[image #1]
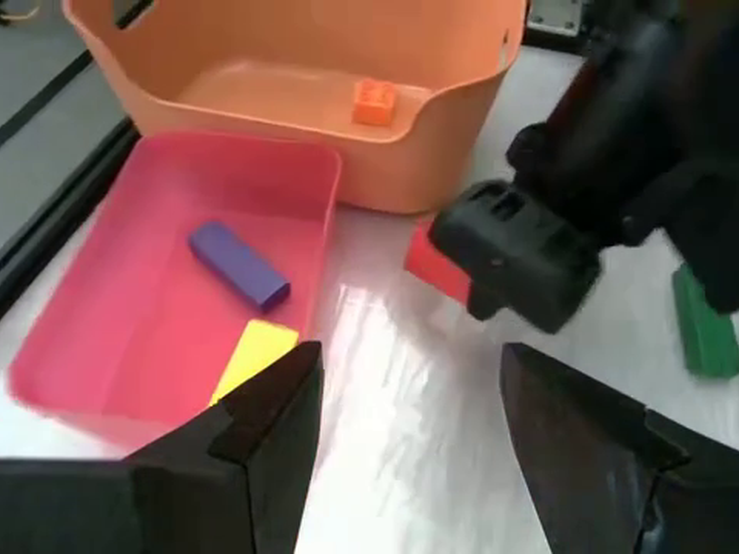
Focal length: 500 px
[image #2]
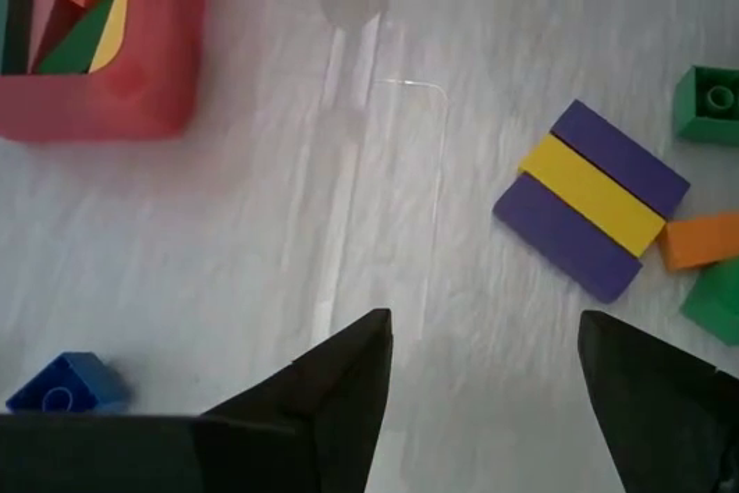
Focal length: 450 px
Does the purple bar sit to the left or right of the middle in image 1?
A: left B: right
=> A
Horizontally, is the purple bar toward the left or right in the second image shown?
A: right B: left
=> A
